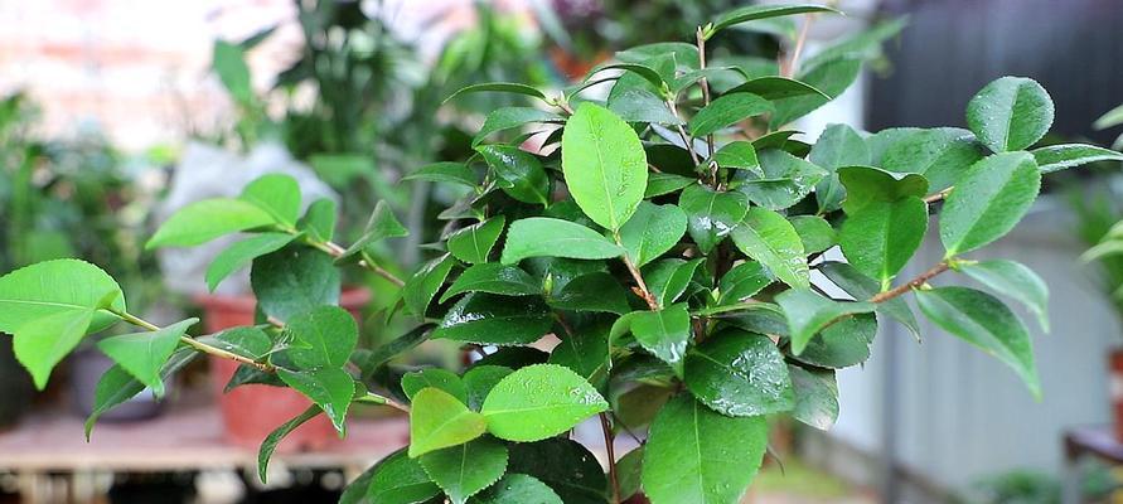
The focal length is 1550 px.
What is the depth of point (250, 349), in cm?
80.7
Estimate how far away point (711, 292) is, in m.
0.794
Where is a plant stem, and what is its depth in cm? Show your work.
Pixel: (194, 342)
Edge pixels: (110, 311), (271, 371)
Apparent size = √((271 - 110)² + (371 - 311)²) = 172 px
Physical size ≈ 8.6 cm
Distance from the camera = focal length × physical size / apparent size = 1550 × 8.6 / 172 = 77.5 cm
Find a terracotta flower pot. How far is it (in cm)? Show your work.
Pixel: (261, 398)
Edge pixels: (240, 296), (284, 451)
Apparent size = √((284 - 240)² + (451 - 296)²) = 161 px
Physical size ≈ 17.5 cm
Distance from the camera = focal length × physical size / apparent size = 1550 × 17.5 / 161 = 168.5 cm
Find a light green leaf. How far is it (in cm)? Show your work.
Pixel: (208, 222)
Edge pixels: (145, 243), (264, 209)
Apparent size = √((264 - 145)² + (243 - 209)²) = 124 px
Physical size ≈ 7.5 cm
Distance from the camera = focal length × physical size / apparent size = 1550 × 7.5 / 124 = 93.8 cm
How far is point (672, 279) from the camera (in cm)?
77.4
